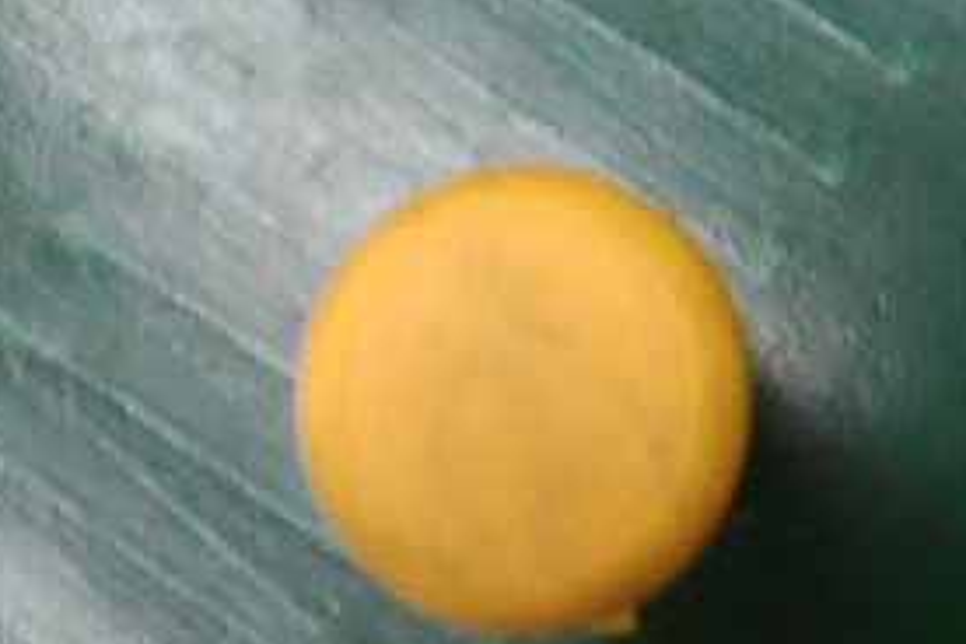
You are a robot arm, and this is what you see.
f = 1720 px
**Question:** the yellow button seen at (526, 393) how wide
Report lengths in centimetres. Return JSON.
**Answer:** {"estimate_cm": 3.7}

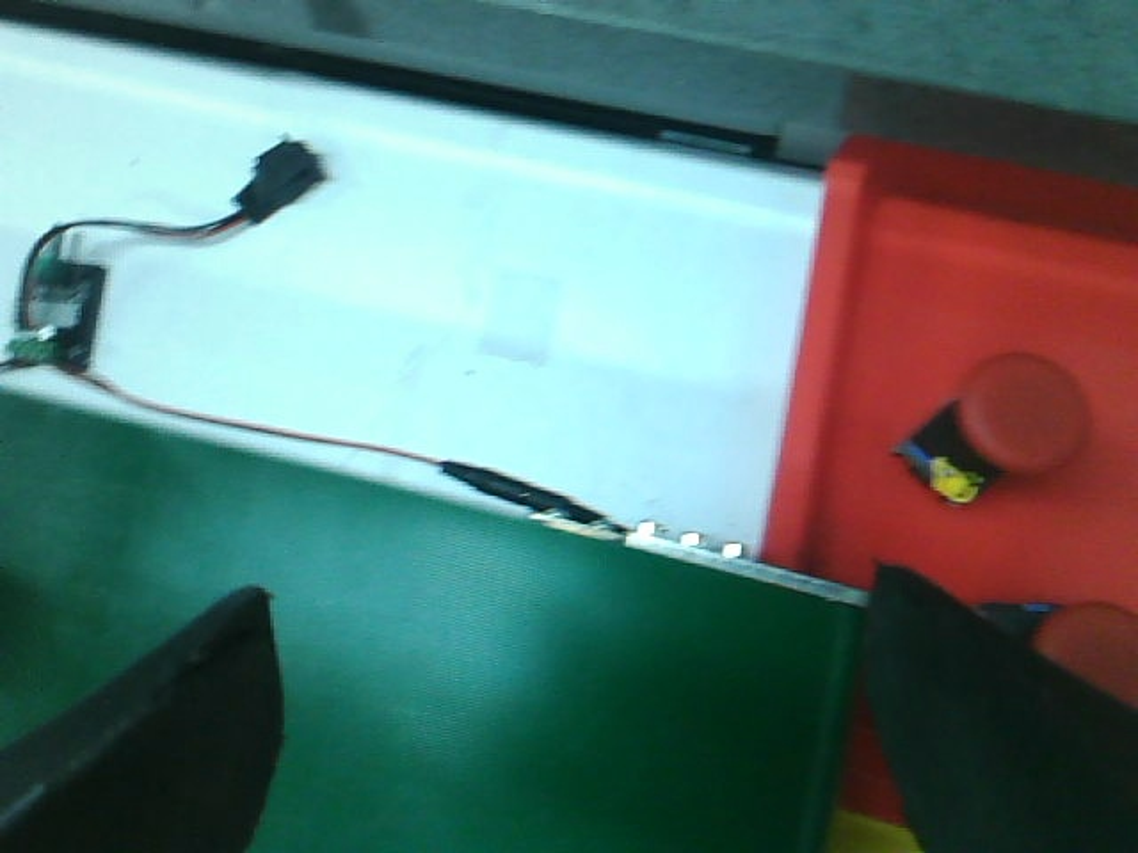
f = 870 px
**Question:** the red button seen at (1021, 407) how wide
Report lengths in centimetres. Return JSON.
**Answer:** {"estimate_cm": 3.7}

